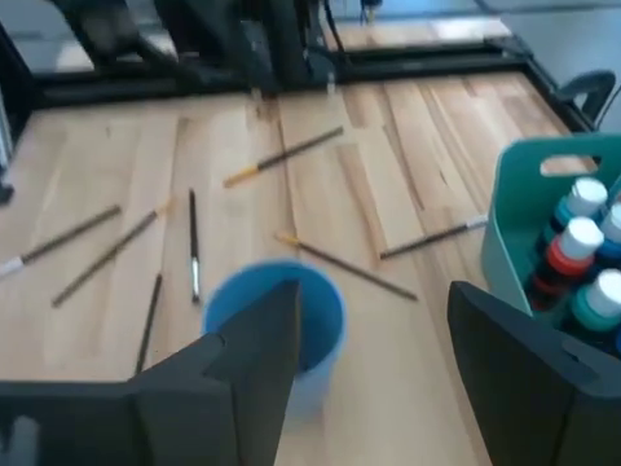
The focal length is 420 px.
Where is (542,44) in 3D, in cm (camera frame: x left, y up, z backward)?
(-135.8, 110.1, -234.0)

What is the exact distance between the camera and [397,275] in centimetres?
41.2

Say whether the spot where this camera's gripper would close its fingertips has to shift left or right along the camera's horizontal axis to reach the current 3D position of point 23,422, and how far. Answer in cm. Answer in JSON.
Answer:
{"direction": "left", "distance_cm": 4.2}

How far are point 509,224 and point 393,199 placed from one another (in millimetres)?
127

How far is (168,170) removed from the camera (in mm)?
519

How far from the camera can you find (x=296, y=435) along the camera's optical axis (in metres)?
0.324

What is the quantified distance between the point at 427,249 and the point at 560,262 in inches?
5.21

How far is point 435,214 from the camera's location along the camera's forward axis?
18.11 inches

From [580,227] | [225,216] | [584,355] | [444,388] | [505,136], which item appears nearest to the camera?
[584,355]

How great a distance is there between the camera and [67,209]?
484 millimetres

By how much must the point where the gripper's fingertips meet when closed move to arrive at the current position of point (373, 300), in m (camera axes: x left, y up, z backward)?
(-0.042, -0.045, -0.287)

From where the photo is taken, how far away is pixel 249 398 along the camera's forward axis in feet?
0.211

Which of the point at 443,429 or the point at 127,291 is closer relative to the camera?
the point at 443,429

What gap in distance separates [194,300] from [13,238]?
0.719ft

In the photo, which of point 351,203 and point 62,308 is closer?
point 62,308

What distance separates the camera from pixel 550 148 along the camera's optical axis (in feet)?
1.174

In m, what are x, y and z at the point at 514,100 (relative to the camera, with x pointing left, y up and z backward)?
(-0.297, 0.194, -0.589)

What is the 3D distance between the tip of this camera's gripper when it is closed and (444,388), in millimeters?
273

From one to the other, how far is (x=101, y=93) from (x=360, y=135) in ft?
1.188

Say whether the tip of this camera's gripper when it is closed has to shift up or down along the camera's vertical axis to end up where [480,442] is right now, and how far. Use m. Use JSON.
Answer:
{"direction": "down", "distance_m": 0.143}

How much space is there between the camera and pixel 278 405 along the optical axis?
8.5 centimetres

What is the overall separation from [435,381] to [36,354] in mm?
343

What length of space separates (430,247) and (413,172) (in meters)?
0.113

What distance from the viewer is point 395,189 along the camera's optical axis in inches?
19.11

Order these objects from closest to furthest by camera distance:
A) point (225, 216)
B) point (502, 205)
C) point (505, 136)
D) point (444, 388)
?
point (444, 388)
point (502, 205)
point (225, 216)
point (505, 136)

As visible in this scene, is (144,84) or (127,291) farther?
(144,84)

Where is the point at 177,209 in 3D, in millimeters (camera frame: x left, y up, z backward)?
(146, 27, -478)
